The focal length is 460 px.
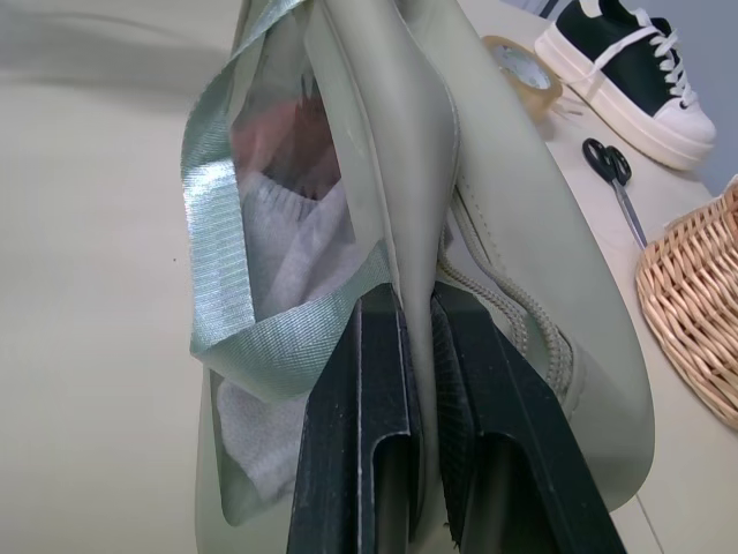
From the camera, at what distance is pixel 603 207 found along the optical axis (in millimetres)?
447

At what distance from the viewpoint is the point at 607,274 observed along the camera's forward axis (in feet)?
0.366

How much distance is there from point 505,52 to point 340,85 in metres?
0.420

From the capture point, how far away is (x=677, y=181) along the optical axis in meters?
0.552

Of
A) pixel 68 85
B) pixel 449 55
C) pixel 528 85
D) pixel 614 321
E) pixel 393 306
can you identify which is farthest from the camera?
pixel 528 85

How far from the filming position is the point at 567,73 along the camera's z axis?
57.4 cm

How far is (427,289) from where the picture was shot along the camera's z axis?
8.5 cm

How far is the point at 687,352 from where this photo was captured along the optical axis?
1.105 ft

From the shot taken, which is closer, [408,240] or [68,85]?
[408,240]

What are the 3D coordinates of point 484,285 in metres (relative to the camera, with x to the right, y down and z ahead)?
(0.027, 0.002, 0.101)

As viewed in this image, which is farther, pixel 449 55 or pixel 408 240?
pixel 449 55

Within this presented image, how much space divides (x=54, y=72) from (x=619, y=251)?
0.459 m

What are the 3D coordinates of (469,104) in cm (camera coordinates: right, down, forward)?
(3.0, -4.8, 12.8)

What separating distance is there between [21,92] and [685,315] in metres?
0.465

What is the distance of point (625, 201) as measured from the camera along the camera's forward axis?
46.3cm

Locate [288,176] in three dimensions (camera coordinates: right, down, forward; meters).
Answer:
(-0.029, -0.039, 0.176)

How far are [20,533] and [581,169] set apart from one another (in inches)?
20.09

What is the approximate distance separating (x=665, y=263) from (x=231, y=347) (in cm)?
37.2

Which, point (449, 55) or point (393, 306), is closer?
point (393, 306)

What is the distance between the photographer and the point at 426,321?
80mm

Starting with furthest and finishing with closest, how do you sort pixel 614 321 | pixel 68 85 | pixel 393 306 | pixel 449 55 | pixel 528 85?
pixel 528 85
pixel 68 85
pixel 449 55
pixel 614 321
pixel 393 306

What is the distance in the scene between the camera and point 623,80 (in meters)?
0.543

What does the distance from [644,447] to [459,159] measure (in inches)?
3.06
